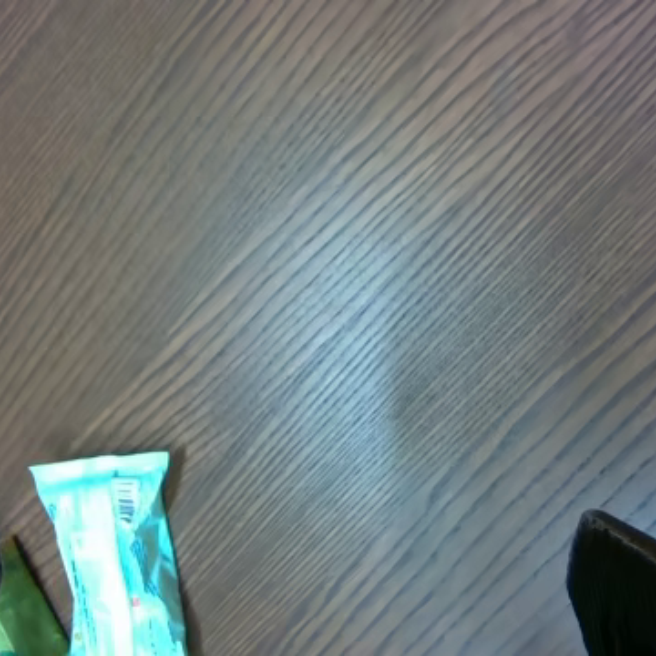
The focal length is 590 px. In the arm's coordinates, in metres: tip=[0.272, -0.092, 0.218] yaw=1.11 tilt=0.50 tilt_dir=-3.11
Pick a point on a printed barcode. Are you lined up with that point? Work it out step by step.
Printed barcode: at (126, 485)
Spot straight below the gripper: (390, 394)
Offset right in the picture ≈ -0.144 m
Offset up in the picture ≈ -0.054 m
Picture right, in the arm's axes = (cos(yaw), sin(yaw)) = (cos(1.11), sin(1.11)) = (0.445, 0.896)
Picture up, in the arm's axes = (-sin(yaw), cos(yaw)) = (-0.896, 0.445)
Move = offset right * picture right + offset up * picture up = -0.144 * (0.445, 0.896) + (-0.054) * (-0.896, 0.445) = (-0.016, -0.153) m
Target = tip + move = (0.272, -0.092) + (-0.016, -0.153) = (0.256, -0.245) m
Distance to move = sqrt((-0.016)^2 + (-0.153)^2) = 0.154 m
Lined up (within 0.02 m)? 0.154 >= 0.02, so no
